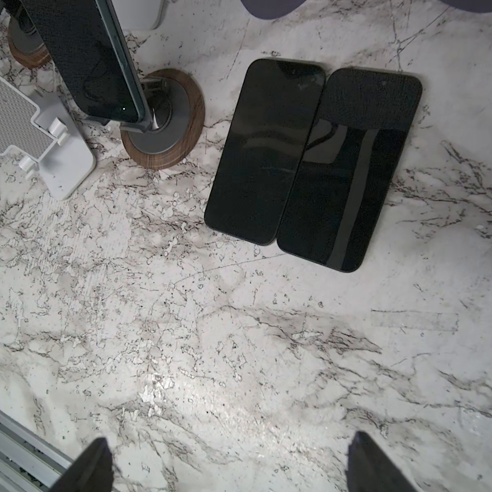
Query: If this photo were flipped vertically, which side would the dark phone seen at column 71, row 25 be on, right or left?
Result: left
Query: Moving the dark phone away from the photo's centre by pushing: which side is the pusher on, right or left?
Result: right
